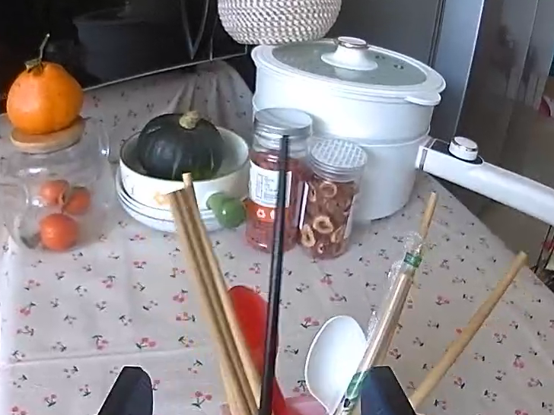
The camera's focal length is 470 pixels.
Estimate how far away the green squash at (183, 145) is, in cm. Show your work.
Physical size ≈ 10.3 cm
Edges: (135, 144), (227, 146)
Apparent size = √((227 - 135)² + (146 - 144)²) = 92 px
Depth = focal length · physical size / apparent size = 470 · 10.3 / 92 = 52.6 cm
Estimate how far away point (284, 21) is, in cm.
51.9
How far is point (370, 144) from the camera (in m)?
0.483
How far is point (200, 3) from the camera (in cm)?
62.0
